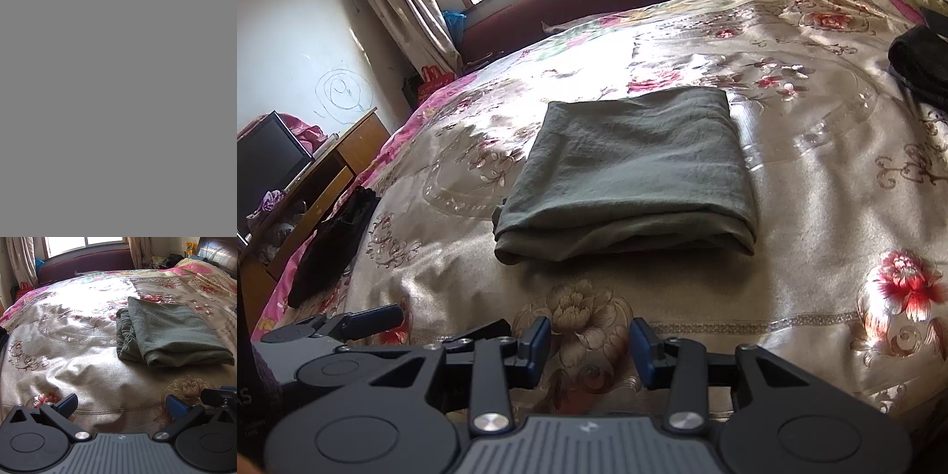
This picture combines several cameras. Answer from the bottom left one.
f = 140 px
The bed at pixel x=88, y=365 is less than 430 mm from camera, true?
Yes
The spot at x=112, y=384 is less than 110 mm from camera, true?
No
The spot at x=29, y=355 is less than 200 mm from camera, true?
No
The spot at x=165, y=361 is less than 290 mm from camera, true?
Yes
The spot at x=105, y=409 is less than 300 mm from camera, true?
Yes
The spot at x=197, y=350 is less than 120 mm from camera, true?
No
